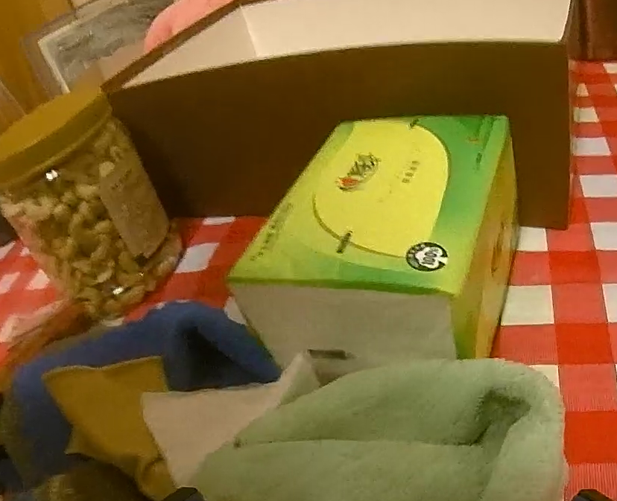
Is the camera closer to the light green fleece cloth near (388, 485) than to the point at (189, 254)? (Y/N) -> Y
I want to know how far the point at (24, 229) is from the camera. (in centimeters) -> 33.5 centimeters
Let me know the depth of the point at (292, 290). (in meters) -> 0.218 meters
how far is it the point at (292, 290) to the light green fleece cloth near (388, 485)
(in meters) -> 0.087 meters
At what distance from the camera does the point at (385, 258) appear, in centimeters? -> 20.2 centimeters
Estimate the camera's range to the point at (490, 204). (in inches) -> 9.0 inches
